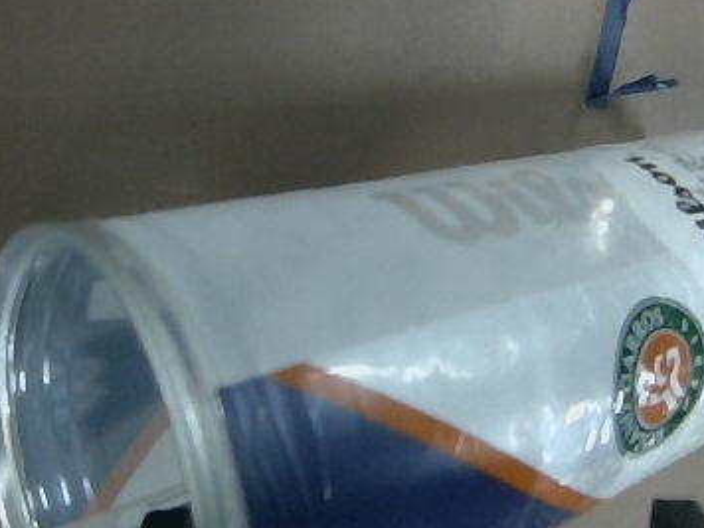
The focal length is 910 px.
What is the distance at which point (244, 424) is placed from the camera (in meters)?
0.11

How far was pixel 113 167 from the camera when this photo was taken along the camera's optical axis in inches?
6.33

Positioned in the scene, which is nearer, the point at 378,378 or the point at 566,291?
the point at 378,378

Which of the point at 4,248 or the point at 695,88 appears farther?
the point at 695,88

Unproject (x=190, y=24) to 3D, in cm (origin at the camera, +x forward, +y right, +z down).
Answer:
(16.0, -2.9, -4.2)

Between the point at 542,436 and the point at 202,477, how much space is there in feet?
0.19

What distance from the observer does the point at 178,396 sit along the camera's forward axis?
0.11 m

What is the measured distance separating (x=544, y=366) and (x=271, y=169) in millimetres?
71

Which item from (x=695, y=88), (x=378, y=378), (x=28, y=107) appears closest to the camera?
(x=378, y=378)

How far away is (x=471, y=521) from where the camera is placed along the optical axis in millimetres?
134

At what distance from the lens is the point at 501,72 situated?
0.22 metres

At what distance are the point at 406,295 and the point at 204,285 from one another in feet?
0.10

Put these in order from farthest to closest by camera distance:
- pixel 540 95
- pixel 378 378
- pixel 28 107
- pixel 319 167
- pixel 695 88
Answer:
1. pixel 695 88
2. pixel 540 95
3. pixel 319 167
4. pixel 28 107
5. pixel 378 378

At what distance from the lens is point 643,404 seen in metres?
0.16

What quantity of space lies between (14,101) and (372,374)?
0.240 feet

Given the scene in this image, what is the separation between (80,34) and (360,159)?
7.1 cm

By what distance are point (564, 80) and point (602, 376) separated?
10.8 centimetres

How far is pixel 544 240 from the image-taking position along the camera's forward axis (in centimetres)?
15.6

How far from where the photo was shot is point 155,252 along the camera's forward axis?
0.12 m

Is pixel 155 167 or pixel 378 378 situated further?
pixel 155 167

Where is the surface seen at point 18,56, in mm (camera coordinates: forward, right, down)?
(143, -53, -33)

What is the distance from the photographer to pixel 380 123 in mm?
199

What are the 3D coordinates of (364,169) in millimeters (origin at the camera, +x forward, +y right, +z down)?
(201, 3, -21)
